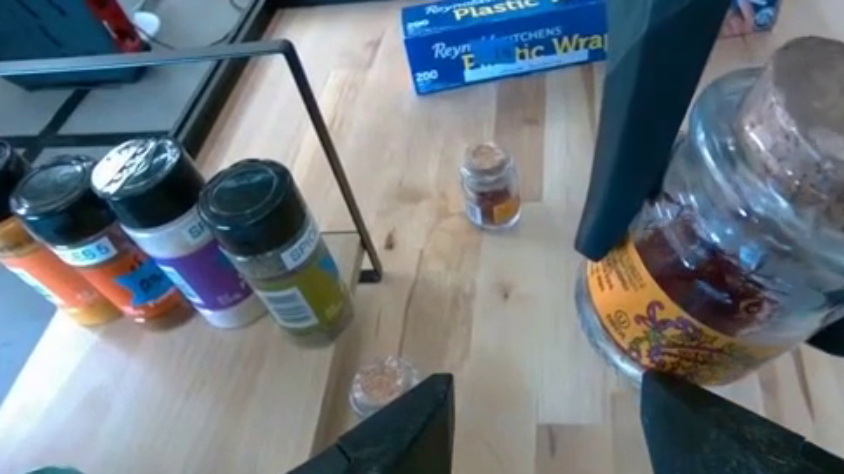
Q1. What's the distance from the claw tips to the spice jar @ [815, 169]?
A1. 6 centimeters

